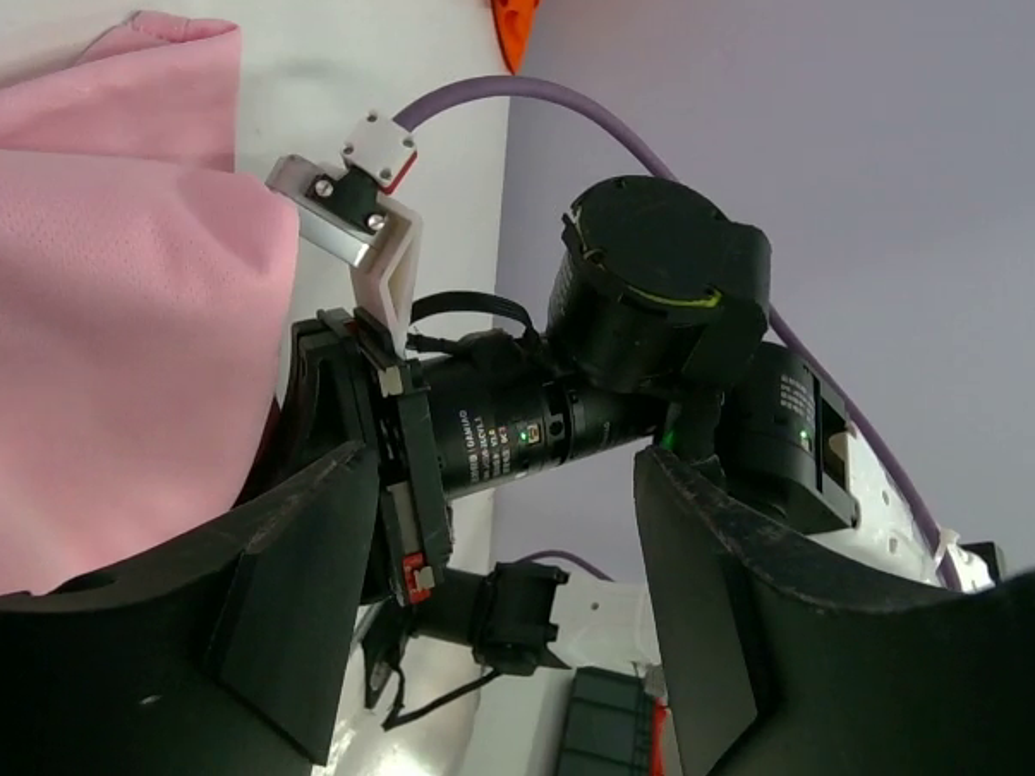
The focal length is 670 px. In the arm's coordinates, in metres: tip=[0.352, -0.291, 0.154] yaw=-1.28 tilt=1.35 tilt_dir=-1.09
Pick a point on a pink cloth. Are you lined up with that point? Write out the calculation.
Pink cloth: pixel (138, 263)
Where the gripper would land if lowered straight down: (94, 384)
Offset right in the image ≈ 0.012 m
Offset up in the image ≈ 0.031 m
Image right, in the arm's axes = (cos(yaw), sin(yaw)) = (cos(-1.28), sin(-1.28)) = (0.287, -0.958)
Image up, in the arm's axes = (-sin(yaw), cos(yaw)) = (0.958, 0.287)
Move = offset right × image right + offset up × image up = 0.012 × (0.287, -0.958) + 0.031 × (0.958, 0.287) = (0.033, -0.003) m
New position = tip + move = (0.352, -0.291) + (0.033, -0.003) = (0.385, -0.294) m
Distance to move = √(0.033² + (-0.003)²) = 0.033 m
Lined up (within 0.02 m)? 0.033 ≥ 0.02, so no
